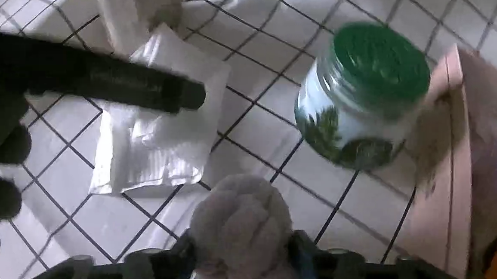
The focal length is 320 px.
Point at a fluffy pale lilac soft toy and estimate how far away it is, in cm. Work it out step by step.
Position in the image: (242, 225)
Edges: (196, 274), (286, 246)
Size in the image = √((286 − 196)² + (274 − 246)²) = 94 px
Actual size ≈ 3.8 cm
Distance from the camera = focal length × actual size / size in the image = 320 × 3.8 / 94 = 12.9 cm
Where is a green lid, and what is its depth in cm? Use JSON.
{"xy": [383, 65], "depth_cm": 17.0}
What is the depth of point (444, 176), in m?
0.18
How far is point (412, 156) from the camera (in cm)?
23.5
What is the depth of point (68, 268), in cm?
7.7
